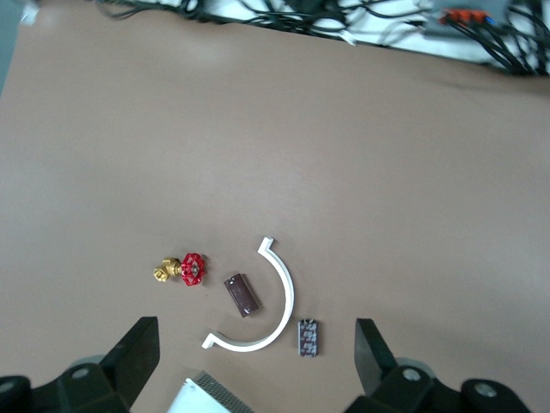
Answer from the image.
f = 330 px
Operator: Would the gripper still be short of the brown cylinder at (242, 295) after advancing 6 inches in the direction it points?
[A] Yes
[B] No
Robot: [A]
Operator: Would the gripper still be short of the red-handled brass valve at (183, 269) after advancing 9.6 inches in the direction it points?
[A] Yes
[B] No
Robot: [A]
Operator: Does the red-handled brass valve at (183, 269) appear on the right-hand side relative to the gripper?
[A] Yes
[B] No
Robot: [B]
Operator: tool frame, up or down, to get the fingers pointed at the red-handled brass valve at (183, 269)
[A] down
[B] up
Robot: [A]
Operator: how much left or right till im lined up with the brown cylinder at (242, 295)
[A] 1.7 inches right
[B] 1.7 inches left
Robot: [B]
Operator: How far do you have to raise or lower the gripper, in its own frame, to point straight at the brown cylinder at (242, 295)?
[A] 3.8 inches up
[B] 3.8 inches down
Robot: [B]
